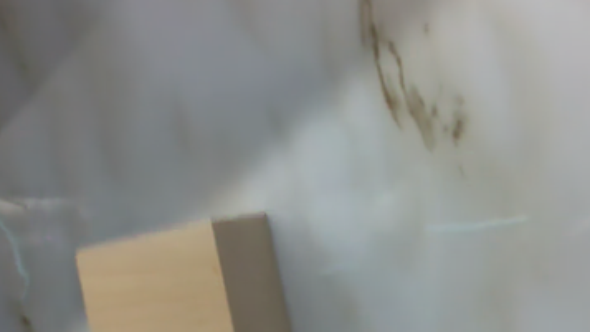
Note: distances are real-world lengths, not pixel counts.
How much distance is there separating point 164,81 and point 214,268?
0.112 m

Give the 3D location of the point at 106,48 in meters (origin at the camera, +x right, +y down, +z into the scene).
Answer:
(-0.090, -0.056, 0.356)

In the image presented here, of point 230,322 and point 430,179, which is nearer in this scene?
point 230,322

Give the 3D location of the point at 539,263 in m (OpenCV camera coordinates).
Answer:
(0.094, 0.038, 0.290)

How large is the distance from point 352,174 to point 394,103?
0.034m

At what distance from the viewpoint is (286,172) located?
0.324 m

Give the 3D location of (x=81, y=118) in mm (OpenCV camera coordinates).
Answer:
(-103, -23, 359)

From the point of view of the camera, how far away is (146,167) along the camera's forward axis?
34.7cm

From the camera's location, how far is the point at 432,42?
306 mm

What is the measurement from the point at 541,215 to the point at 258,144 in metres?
0.121

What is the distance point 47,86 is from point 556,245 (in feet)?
0.802

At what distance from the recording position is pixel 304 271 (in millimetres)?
320

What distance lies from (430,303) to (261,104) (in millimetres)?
111

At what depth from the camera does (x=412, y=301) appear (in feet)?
0.999

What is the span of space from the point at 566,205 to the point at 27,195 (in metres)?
0.249

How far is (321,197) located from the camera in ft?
1.046

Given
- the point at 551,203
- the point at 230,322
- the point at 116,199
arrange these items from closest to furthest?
the point at 230,322 < the point at 551,203 < the point at 116,199

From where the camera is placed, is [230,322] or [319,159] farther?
[319,159]

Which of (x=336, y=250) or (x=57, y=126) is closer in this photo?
(x=336, y=250)

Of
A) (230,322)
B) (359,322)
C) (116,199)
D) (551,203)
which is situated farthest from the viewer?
(116,199)

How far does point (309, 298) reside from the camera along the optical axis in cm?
31.9

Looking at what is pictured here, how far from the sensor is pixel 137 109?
1.146 feet

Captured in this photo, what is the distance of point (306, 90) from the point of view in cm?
32.3
